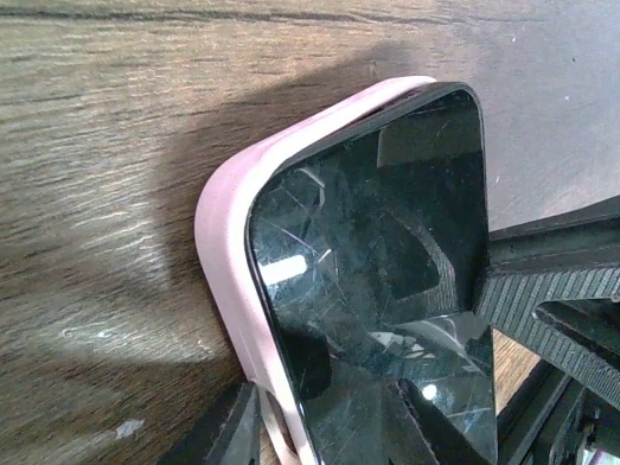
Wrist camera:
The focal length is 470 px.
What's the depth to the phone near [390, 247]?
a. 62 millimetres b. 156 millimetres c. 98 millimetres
c

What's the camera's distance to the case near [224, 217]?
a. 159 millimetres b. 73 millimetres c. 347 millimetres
b

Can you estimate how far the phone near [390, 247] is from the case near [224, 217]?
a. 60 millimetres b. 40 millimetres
b

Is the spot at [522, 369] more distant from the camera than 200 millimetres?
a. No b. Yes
b

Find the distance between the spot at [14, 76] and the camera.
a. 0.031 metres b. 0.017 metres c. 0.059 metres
c

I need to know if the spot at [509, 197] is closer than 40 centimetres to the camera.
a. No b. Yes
b

